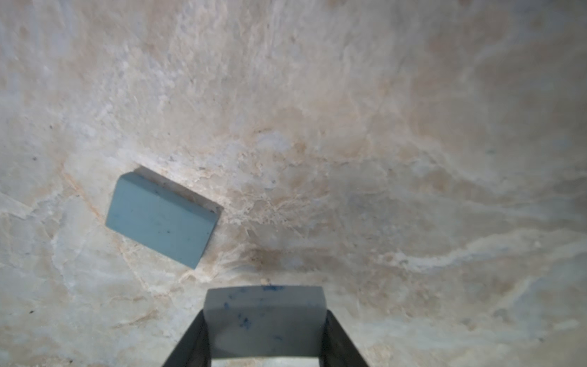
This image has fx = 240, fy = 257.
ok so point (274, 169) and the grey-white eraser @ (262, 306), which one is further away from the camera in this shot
point (274, 169)

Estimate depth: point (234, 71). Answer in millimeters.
91 mm

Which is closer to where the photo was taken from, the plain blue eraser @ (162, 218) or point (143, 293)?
the plain blue eraser @ (162, 218)

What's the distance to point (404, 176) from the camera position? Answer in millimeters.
105 mm

